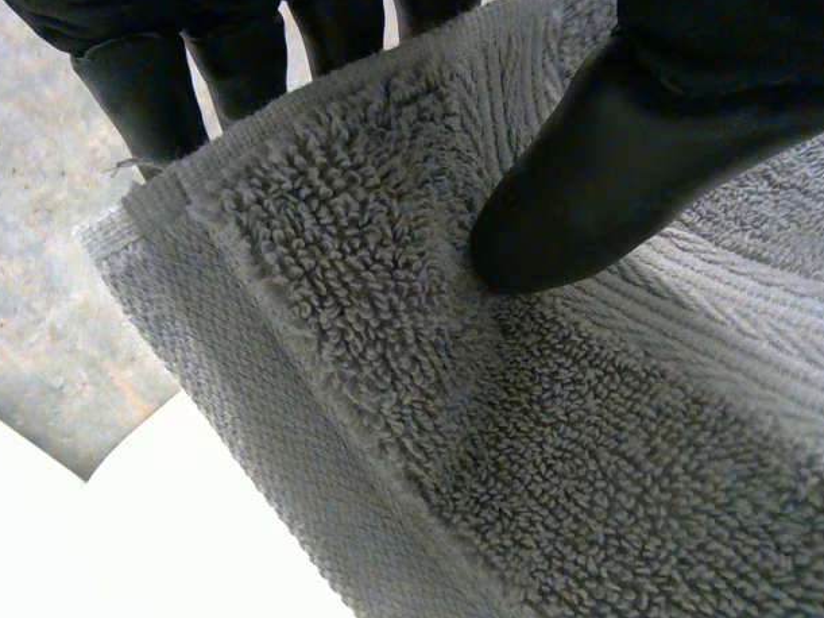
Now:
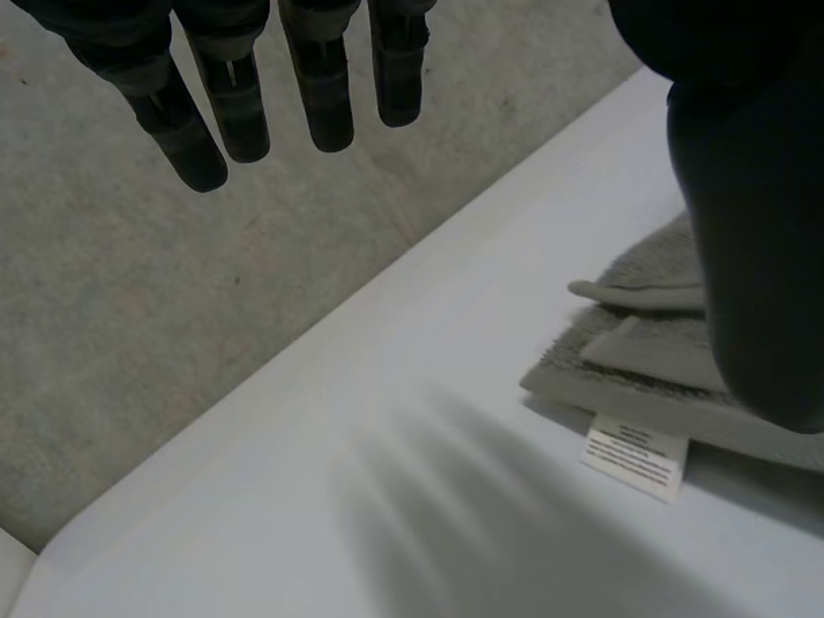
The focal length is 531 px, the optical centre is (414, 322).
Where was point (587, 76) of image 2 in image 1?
out of view
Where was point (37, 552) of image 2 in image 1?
[85, 478]
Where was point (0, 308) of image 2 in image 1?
[23, 202]
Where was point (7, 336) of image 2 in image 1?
[33, 236]
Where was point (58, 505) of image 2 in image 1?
[103, 428]
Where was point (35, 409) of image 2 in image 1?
[71, 321]
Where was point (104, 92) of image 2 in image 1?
out of view
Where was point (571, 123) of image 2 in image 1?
out of view
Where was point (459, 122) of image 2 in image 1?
out of view
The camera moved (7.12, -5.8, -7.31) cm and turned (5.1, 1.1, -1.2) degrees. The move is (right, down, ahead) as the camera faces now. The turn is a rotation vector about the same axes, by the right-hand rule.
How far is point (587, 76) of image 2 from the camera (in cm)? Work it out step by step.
Match in image 1: out of view, so can't triangulate
Estimated depth ≈ 75.1 cm
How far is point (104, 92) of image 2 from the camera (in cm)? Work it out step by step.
Match in image 1: out of view, so can't triangulate
Estimated depth ≈ 53.7 cm
